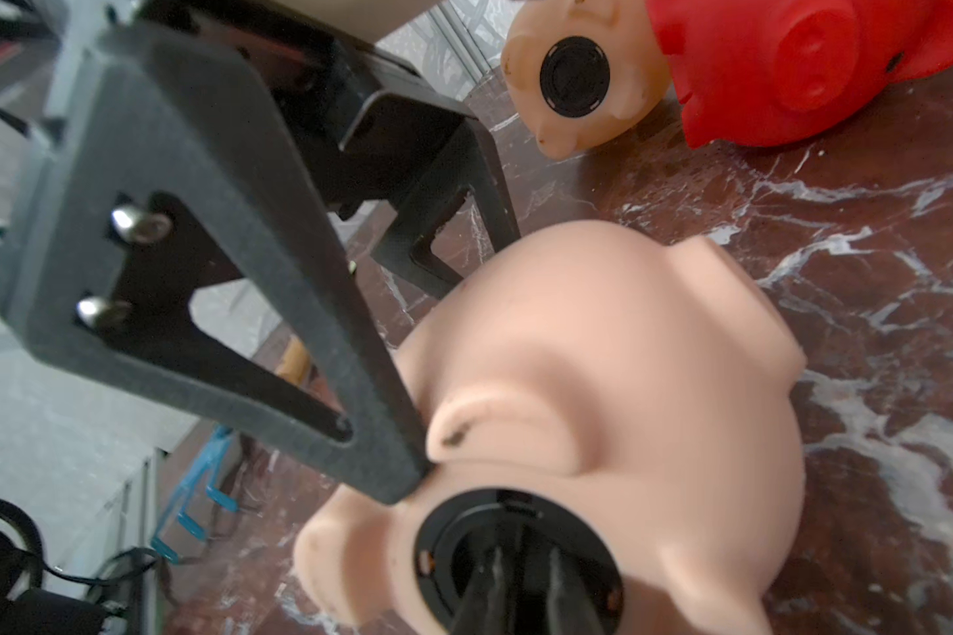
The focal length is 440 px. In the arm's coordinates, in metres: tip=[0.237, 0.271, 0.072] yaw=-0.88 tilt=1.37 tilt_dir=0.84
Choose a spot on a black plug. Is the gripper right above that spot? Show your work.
Black plug: at (439, 552)
Where the gripper would land: (524, 567)
Offset right in the image ≈ -0.013 m
Offset up in the image ≈ 0.002 m
Image right, in the arm's axes = (cos(yaw), sin(yaw)) = (cos(-0.88), sin(-0.88)) = (0.637, -0.771)
Image up, in the arm's axes = (-sin(yaw), cos(yaw)) = (0.771, 0.637)
Move = offset right · image right + offset up · image up = -0.013 · (0.637, -0.771) + 0.002 · (0.771, 0.637) = (-0.007, 0.011) m
New position = tip + move = (0.237, 0.271) + (-0.007, 0.011) = (0.230, 0.282) m
Distance to move = √((-0.007)² + 0.011²) = 0.013 m
Lined up (within 0.02 m)? 0.013 < 0.02, so yes
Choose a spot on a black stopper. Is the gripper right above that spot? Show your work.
Black stopper: at (573, 75)
Where the gripper would land: (524, 567)
Offset right in the image ≈ 0.038 m
Offset up in the image ≈ 0.267 m
Image right, in the arm's axes = (cos(yaw), sin(yaw)) = (cos(-0.88), sin(-0.88)) = (0.637, -0.771)
Image up, in the arm's axes = (-sin(yaw), cos(yaw)) = (0.771, 0.637)
Move = offset right · image right + offset up · image up = 0.038 · (0.637, -0.771) + 0.267 · (0.771, 0.637) = (0.230, 0.141) m
New position = tip + move = (0.237, 0.271) + (0.230, 0.141) = (0.467, 0.412) m
Distance to move = √(0.230² + 0.141²) = 0.270 m
Lined up (within 0.02 m)? 0.270 ≥ 0.02, so no
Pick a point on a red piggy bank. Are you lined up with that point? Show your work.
Red piggy bank: at (794, 33)
Where the gripper would land: (524, 567)
Offset right in the image ≈ 0.118 m
Offset up in the image ≈ 0.145 m
Image right, in the arm's axes = (cos(yaw), sin(yaw)) = (cos(-0.88), sin(-0.88)) = (0.637, -0.771)
Image up, in the arm's axes = (-sin(yaw), cos(yaw)) = (0.771, 0.637)
Move = offset right · image right + offset up · image up = 0.118 · (0.637, -0.771) + 0.145 · (0.771, 0.637) = (0.187, 0.001) m
New position = tip + move = (0.237, 0.271) + (0.187, 0.001) = (0.424, 0.272) m
Distance to move = √(0.187² + 0.001²) = 0.187 m
Lined up (within 0.02 m)? 0.187 ≥ 0.02, so no
